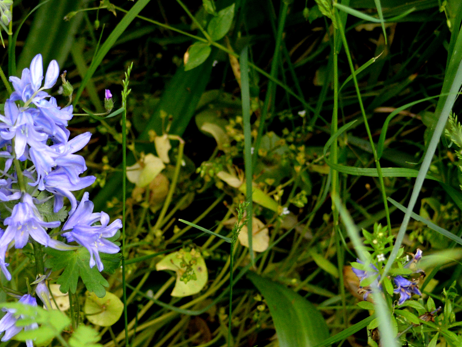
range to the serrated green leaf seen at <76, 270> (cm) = 25
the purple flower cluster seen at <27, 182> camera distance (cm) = 24
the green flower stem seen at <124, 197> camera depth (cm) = 26
